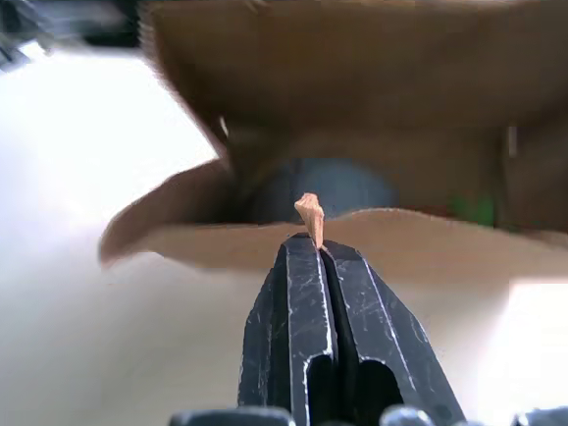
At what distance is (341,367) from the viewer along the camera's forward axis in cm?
5.9

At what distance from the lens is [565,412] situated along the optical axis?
0.05 m

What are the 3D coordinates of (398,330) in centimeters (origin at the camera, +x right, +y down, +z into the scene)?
(1.8, 1.9, 6.2)

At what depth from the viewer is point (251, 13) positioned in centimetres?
14.9

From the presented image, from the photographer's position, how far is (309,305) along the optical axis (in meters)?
0.07

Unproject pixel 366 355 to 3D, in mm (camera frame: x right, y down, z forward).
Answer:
(12, 21, 57)

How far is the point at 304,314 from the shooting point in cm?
6.3

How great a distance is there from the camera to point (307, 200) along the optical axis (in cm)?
10.2

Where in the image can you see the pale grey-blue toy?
(319, 190)

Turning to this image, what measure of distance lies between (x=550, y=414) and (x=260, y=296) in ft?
0.15

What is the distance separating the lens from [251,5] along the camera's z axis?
0.480ft

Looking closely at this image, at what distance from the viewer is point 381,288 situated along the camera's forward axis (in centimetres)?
7.1
